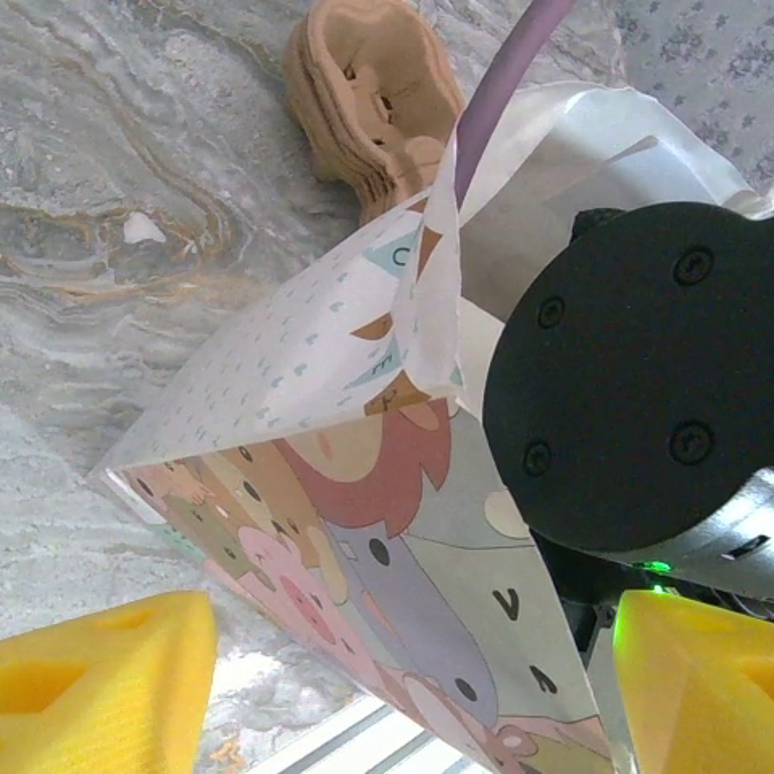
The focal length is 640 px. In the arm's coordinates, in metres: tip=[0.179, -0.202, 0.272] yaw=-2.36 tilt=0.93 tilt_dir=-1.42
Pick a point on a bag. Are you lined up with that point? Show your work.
Bag: at (313, 452)
Where the gripper would land if it went straight down: (68, 573)
Offset right in the picture ≈ 0.013 m
Offset up in the picture ≈ 0.033 m
Picture right, in the arm's axes = (cos(yaw), sin(yaw)) = (cos(-2.36), sin(-2.36)) = (-0.710, -0.704)
Picture up, in the arm's axes = (-sin(yaw), cos(yaw)) = (0.704, -0.710)
Move = offset right · picture right + offset up · picture up = 0.013 · (-0.710, -0.704) + 0.033 · (0.704, -0.710) = (0.014, -0.033) m
Goal = tip + move = (0.179, -0.202) + (0.014, -0.033) = (0.193, -0.235) m
Length of the move = √(0.014² + (-0.033)²) = 0.036 m
Lined up (within 0.02 m)? 0.036 ≥ 0.02, so no
